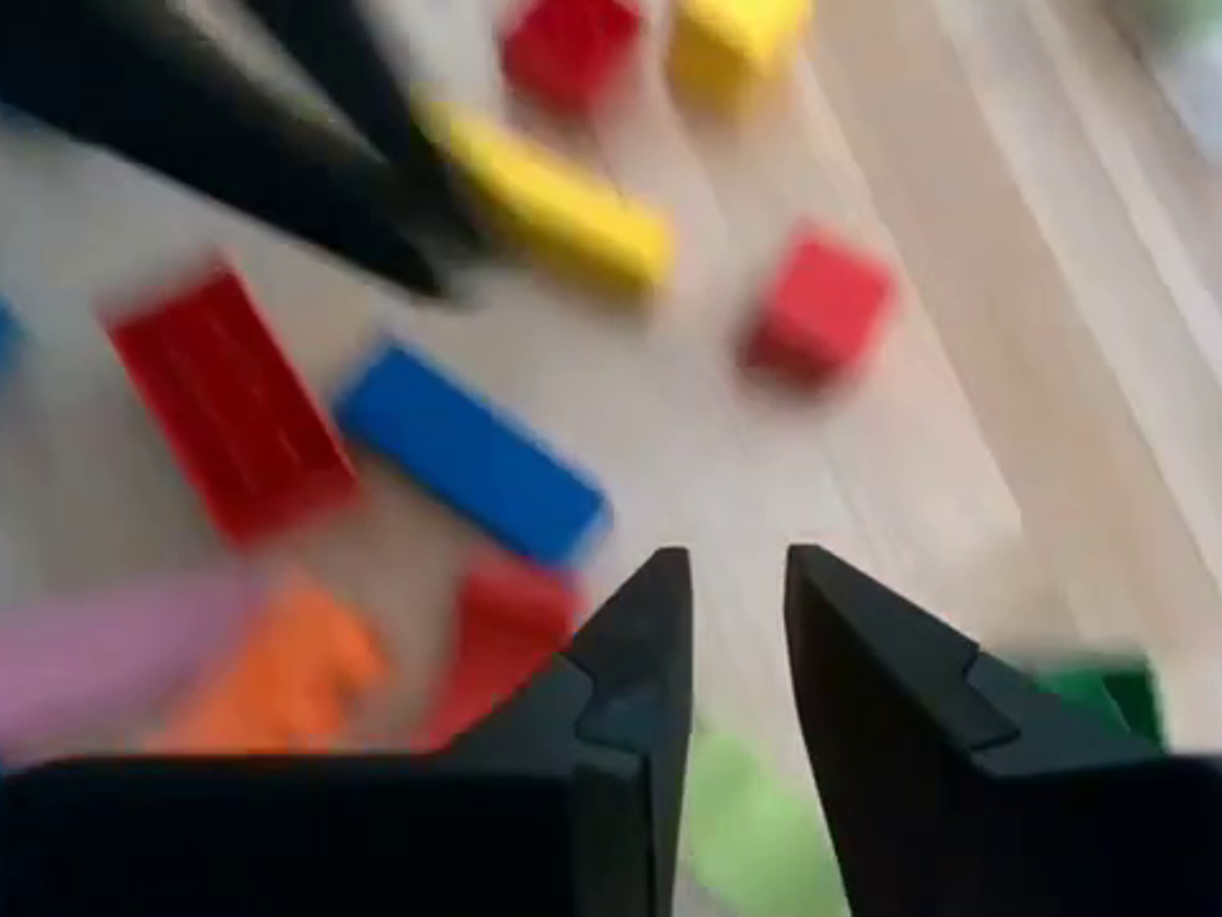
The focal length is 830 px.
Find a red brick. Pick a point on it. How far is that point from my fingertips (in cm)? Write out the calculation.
Where the fingertips would meet: at (738, 602), depth ≈ 10.9 cm
Red brick: at (235, 403), depth ≈ 19.2 cm
Forward = object depth - fingertip depth = 19.2 - 10.9 = 8.3 cm
Right of the fingertips ≈ -10.9 cm
Down from the fingertips ≈ -3.2 cm
Total distance = sqrt(forward^2 + right^2 + down^2) = sqrt(8.3^2 + (-10.9)^2 + (-3.2)^2) = 14.1 cm
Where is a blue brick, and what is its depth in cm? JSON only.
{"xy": [467, 452], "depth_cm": 20.4}
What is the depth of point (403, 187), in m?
0.084
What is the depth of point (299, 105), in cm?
7.8
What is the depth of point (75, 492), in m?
0.202
